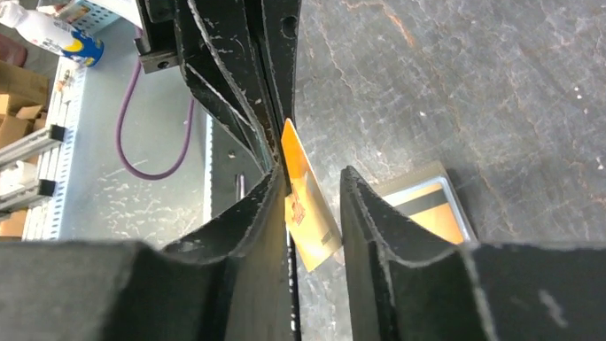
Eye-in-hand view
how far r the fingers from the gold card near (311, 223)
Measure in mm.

About 38 mm.

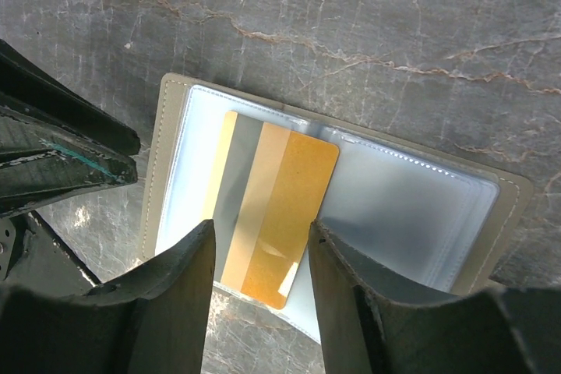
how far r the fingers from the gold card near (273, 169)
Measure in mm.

About 26 mm.

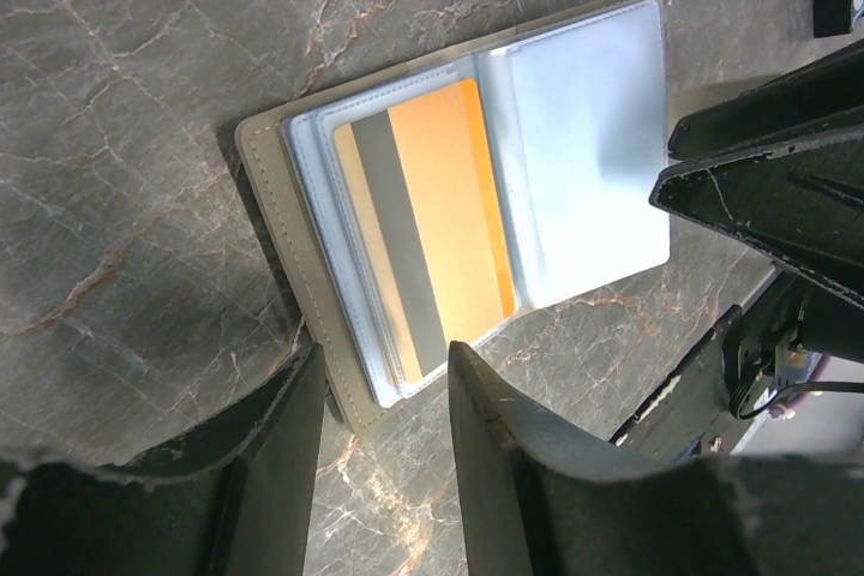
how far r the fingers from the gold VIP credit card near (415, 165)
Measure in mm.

About 56 mm.

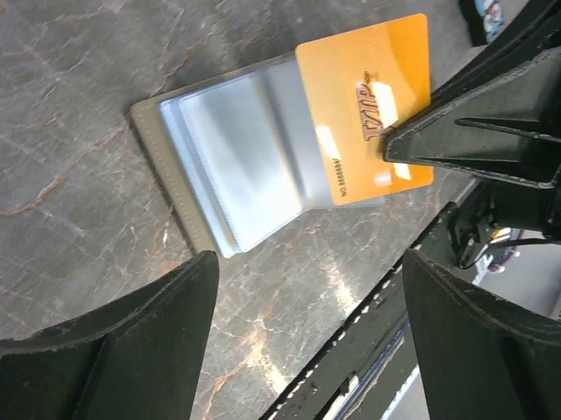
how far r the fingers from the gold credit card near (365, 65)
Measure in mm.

About 83 mm.

